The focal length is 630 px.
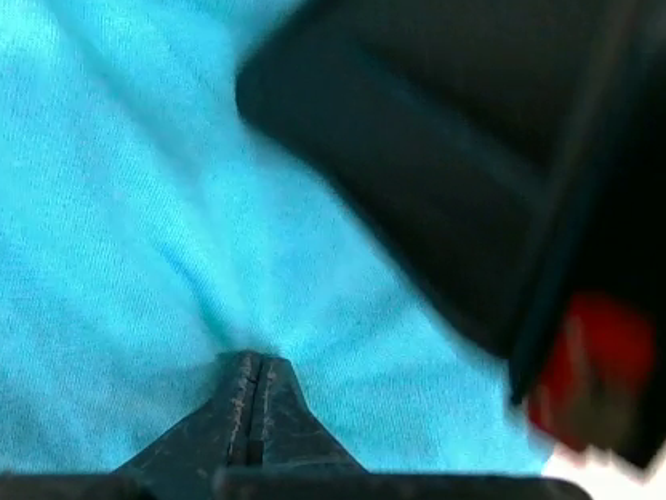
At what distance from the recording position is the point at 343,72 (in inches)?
4.10

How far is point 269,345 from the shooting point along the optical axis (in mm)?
138

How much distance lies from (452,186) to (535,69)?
0.020 m

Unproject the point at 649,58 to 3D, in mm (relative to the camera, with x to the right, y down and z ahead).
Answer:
(25, -15, 53)

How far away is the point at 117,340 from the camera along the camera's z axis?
12.4 centimetres

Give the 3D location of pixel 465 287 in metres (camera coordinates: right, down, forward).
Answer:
(0.018, 0.005, 0.087)

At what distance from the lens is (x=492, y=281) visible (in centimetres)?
8.5

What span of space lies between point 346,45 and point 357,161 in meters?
0.018

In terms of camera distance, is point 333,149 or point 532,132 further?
point 333,149

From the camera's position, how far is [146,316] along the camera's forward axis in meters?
0.126

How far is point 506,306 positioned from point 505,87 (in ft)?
0.091

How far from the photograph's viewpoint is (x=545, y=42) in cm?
7.8

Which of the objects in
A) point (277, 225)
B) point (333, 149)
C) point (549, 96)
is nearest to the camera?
point (549, 96)

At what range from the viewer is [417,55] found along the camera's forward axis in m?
0.092

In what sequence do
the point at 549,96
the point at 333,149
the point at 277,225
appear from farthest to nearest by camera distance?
the point at 277,225
the point at 333,149
the point at 549,96

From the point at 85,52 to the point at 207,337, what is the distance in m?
0.060

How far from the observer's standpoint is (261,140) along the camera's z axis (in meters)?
0.133

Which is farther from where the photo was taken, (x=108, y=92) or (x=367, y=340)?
(x=367, y=340)

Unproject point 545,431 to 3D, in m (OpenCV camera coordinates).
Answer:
(0.023, 0.020, 0.070)

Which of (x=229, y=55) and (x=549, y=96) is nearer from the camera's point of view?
(x=549, y=96)

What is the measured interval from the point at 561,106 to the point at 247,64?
0.067 m

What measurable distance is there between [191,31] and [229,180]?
3.0cm

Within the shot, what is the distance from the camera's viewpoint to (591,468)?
22.1cm
